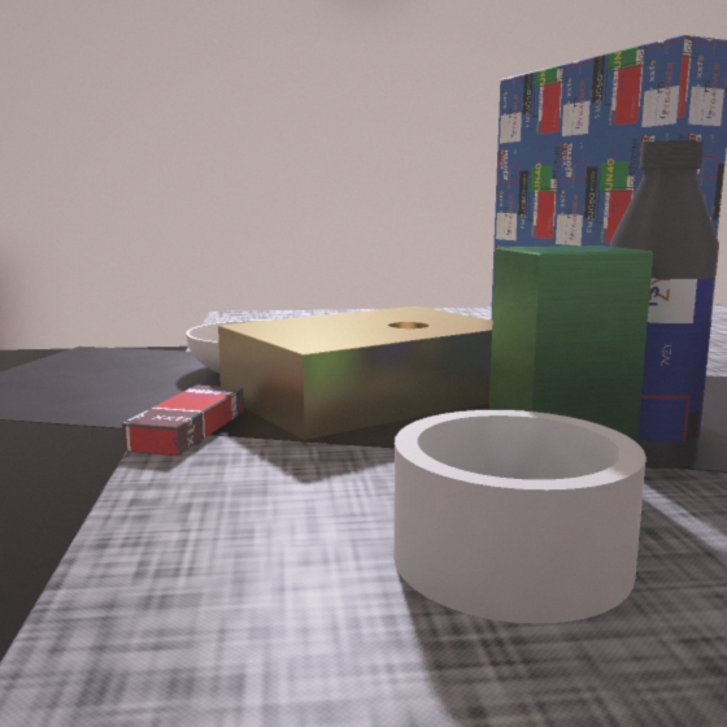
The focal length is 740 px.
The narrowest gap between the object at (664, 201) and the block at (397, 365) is 99 mm.
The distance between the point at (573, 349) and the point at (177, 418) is 222 mm.
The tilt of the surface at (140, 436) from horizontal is 90°.
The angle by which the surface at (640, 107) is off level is 90°.
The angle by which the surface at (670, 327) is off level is 90°.
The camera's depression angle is 12°.
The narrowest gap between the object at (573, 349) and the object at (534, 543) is 10 mm.
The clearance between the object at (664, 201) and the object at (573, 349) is 15 mm.
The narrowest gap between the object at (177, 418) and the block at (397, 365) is 4 mm.
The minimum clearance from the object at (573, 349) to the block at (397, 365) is 99 mm.
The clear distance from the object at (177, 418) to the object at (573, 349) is 167 mm.
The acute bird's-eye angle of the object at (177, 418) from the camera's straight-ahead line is 14°.
